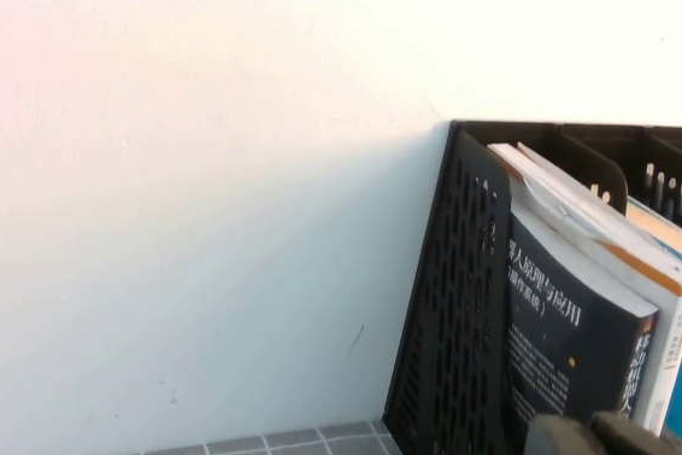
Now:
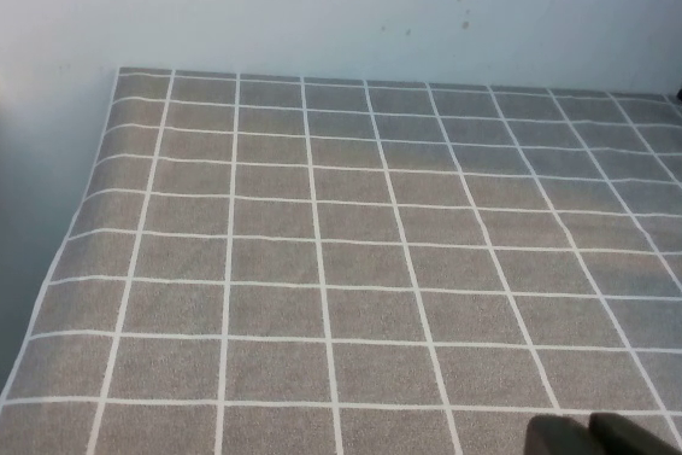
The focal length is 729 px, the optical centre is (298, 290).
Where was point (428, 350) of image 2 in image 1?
out of view
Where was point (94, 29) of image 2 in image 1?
out of view
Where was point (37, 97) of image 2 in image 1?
out of view
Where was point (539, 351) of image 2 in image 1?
out of view
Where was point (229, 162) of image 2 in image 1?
out of view
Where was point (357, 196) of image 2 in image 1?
out of view
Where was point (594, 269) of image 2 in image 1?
out of view
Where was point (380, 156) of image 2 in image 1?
out of view
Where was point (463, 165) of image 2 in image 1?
out of view
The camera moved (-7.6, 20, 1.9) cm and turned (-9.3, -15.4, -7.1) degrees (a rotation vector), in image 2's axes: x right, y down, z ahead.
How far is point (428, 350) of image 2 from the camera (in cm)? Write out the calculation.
Same point in image 1: out of view, so can't triangulate
Estimated depth ≈ 36.2 cm
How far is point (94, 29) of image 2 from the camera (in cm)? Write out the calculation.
Same point in image 1: out of view, so can't triangulate
Estimated depth ≈ 55.9 cm
